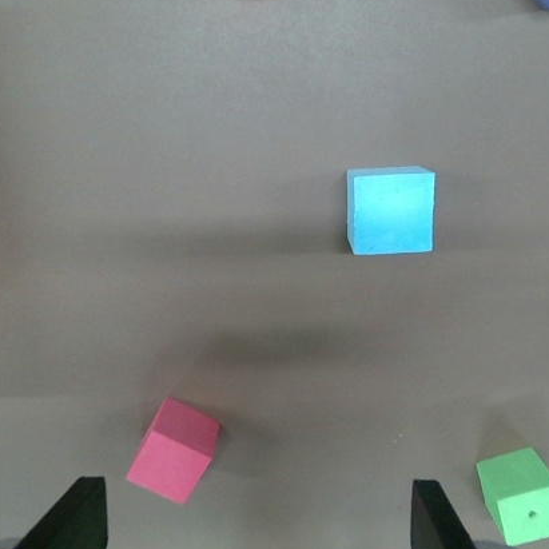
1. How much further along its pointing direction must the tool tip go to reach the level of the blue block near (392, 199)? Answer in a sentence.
The fingertips would come level with the blue block near (392, 199) after a forward move of 23.3 centimeters.
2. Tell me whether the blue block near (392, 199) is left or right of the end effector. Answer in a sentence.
To grasp the blue block near (392, 199), the jaws have to slide right.
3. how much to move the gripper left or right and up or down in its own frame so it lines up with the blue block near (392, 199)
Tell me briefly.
Move the gripper 8.3 centimeters right and 11.4 centimeters up.
